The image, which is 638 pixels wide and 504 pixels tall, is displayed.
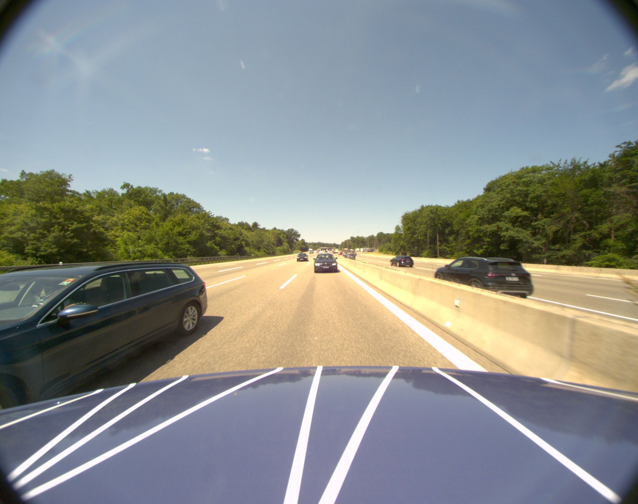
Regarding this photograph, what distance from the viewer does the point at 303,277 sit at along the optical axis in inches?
584

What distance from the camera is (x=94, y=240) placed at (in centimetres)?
2323

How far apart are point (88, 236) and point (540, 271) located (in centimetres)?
3343

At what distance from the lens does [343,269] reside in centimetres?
2016

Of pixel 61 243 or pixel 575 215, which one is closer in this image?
pixel 61 243

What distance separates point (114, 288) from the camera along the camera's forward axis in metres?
3.02

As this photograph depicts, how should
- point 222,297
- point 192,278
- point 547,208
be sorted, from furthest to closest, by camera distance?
point 547,208
point 222,297
point 192,278

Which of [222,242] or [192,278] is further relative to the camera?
[222,242]

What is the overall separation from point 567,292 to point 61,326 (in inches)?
360

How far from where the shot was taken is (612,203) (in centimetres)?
3996

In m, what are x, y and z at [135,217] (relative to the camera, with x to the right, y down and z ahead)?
(-38.79, -7.71, 46.96)

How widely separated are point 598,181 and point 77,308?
208ft

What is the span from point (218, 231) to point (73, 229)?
33699 millimetres

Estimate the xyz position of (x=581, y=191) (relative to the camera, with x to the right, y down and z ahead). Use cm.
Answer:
(4684, -1126, 4016)

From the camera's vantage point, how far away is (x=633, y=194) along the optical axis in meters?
41.8

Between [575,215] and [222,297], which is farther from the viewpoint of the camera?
[575,215]

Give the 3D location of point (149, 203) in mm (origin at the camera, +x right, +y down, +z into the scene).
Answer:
(-54103, -16250, 70956)

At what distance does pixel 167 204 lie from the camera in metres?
55.8

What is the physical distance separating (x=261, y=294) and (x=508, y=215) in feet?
191

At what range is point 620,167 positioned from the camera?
37966 millimetres

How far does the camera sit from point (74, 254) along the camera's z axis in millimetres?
21793

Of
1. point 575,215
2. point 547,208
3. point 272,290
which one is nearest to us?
point 272,290

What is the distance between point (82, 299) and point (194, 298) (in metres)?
2.03
